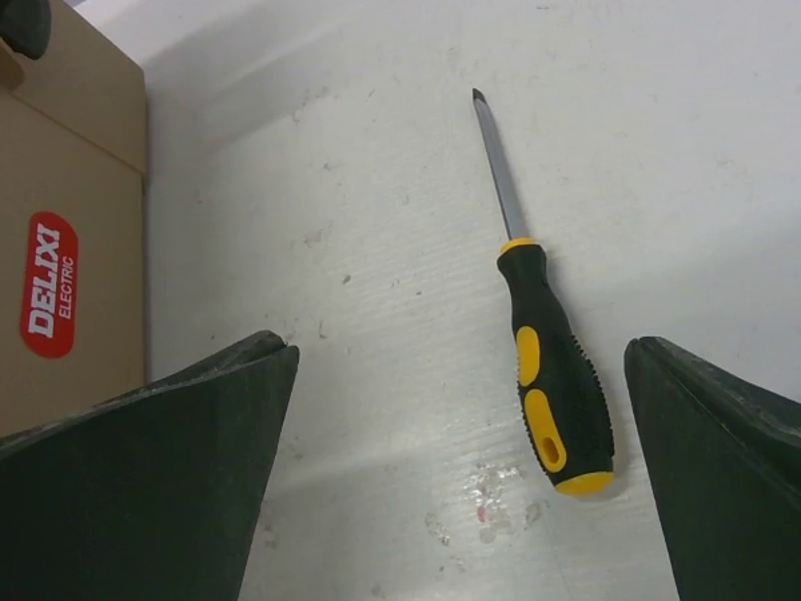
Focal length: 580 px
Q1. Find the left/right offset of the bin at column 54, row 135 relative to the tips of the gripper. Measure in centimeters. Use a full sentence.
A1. The lateral offset of the bin at column 54, row 135 from the gripper fingertips is 21.4 centimeters to the left.

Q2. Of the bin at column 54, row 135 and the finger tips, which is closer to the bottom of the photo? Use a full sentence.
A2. The finger tips are nearer the bottom of the photo than the bin at column 54, row 135.

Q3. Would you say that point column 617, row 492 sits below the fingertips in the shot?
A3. Yes.

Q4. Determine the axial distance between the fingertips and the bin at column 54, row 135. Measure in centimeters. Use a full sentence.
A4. The axial distance from the jaws to the bin at column 54, row 135 is 16.9 centimeters.

